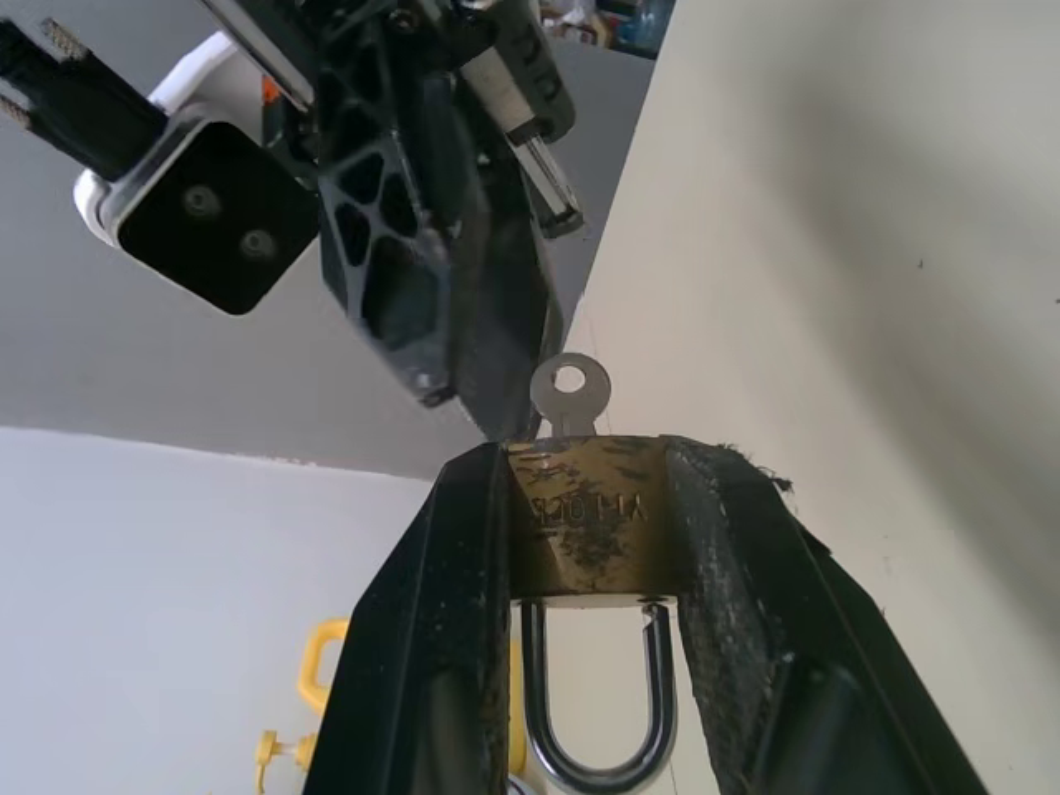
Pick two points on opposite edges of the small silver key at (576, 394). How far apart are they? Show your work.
Real size ~ 1.3 cm
Endpoints: (530, 394), (610, 394)
Apparent size = 610 - 530 = 80 px
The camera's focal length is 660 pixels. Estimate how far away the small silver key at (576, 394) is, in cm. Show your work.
Distance from the camera = focal length * real size / apparent size = 660 * 1.3 / 80 = 10.7 cm
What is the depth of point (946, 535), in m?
0.18
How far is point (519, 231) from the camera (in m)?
0.11
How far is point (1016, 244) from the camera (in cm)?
16.7
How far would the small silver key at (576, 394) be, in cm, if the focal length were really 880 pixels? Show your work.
Distance from the camera = focal length * real size / apparent size = 880 * 1.3 / 80 = 14.3 cm
